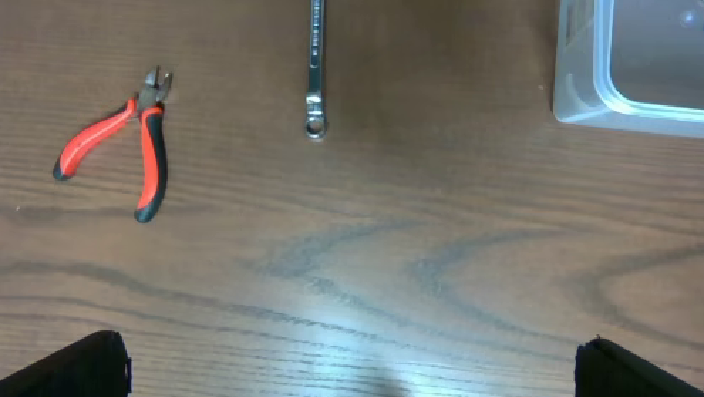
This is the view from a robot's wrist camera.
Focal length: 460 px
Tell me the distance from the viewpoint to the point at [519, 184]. 31.9cm
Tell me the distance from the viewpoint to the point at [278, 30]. 33.2cm
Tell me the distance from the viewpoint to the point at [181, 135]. 33.5cm
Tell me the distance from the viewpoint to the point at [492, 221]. 31.9cm
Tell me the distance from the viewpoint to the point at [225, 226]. 33.2cm
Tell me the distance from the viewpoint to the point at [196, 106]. 33.5cm
